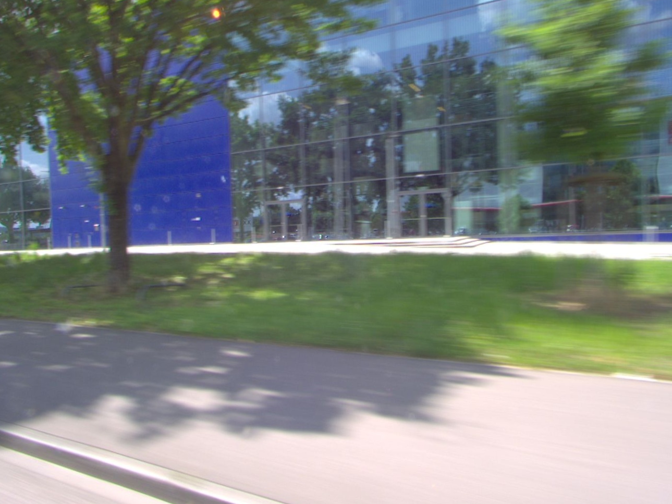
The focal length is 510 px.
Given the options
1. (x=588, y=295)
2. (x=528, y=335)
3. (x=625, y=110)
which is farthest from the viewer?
(x=588, y=295)

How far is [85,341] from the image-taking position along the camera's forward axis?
7.02m

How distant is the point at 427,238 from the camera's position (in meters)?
25.2

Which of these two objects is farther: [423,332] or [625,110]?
[625,110]

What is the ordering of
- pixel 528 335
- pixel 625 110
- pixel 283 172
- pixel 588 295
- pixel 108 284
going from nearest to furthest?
pixel 528 335 < pixel 625 110 < pixel 588 295 < pixel 108 284 < pixel 283 172

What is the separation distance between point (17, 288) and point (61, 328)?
6295 mm

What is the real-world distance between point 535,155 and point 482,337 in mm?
3477

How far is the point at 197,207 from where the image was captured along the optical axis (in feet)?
104

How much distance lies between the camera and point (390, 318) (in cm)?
666

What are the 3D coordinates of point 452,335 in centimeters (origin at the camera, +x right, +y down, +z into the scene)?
(136, 94, 608)

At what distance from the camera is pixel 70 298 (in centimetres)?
1175

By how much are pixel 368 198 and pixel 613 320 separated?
42.9 m

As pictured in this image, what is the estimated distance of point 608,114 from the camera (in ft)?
24.3

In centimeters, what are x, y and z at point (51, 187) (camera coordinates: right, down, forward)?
(-2126, -462, 3764)

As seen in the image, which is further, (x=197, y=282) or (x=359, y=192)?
(x=359, y=192)

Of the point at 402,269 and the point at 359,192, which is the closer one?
the point at 402,269

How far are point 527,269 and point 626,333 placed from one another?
4938mm

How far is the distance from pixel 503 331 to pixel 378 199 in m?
39.0

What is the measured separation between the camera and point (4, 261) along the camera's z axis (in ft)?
65.7

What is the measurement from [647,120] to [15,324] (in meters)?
10.2

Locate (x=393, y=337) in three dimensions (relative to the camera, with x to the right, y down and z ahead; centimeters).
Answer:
(70, 101, 632)

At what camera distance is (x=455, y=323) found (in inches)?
243

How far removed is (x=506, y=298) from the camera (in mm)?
7983
